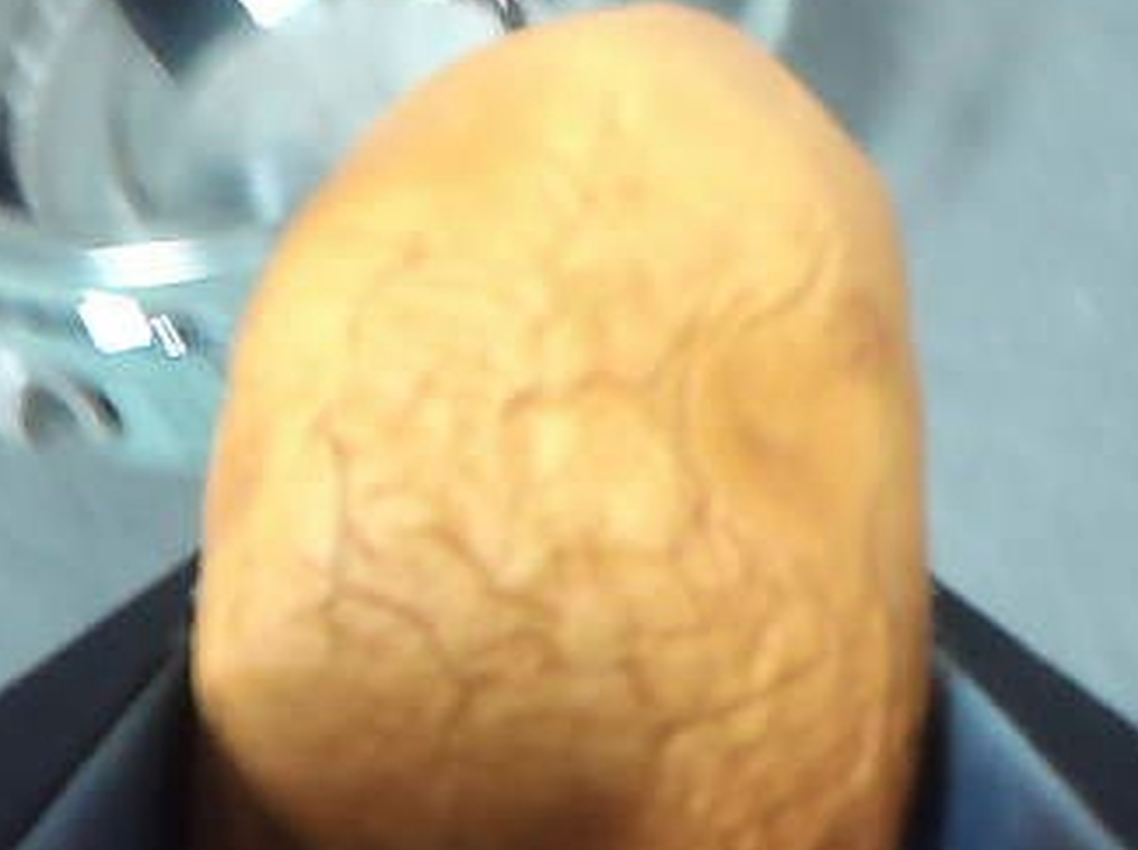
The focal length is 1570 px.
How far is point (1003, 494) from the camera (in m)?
0.431
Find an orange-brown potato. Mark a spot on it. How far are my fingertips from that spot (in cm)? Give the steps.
Where the fingertips would meet: pixel (569, 585), depth ~ 13.4 cm
Orange-brown potato: pixel (561, 638), depth ~ 8.7 cm
Forward = object depth - fingertip depth = 8.7 - 13.4 = -4.7 cm
Right of the fingertips ~ 0.0 cm
Down from the fingertips ~ -0.6 cm
Straight-line distance = sqrt(forward**2 + right**2 + down**2) = sqrt((-4.7)**2 + 0.0**2 + (-0.6)**2) = 4.7 cm
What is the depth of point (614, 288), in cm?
9.5
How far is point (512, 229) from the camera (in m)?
0.097
